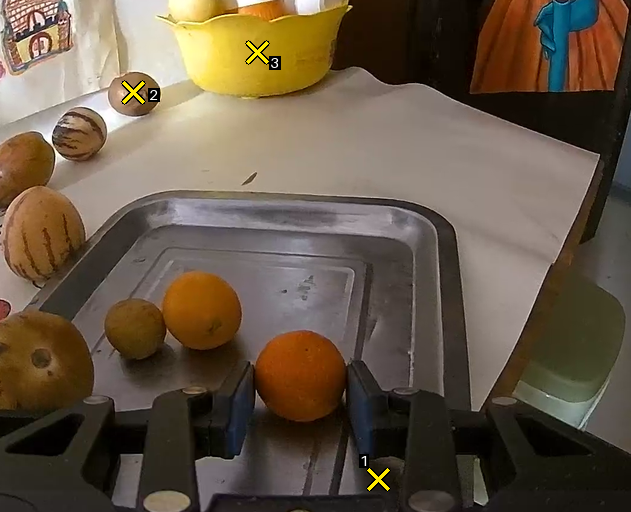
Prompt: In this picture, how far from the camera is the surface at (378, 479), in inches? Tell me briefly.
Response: Estimated at 5.5 in.

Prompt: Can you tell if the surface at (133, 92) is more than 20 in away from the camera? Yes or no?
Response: no

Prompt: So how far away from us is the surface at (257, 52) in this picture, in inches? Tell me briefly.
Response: It's about 16.0 in away.

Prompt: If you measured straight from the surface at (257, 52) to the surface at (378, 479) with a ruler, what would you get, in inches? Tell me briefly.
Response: My estimate is 15.4 in.

